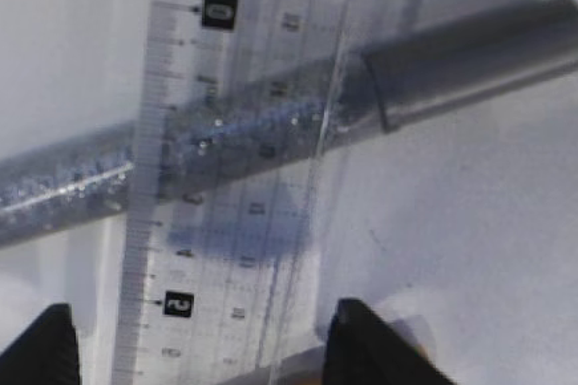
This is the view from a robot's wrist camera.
measured fingertip distance to the silver glue stick located at x=215, y=144	0.035 metres.
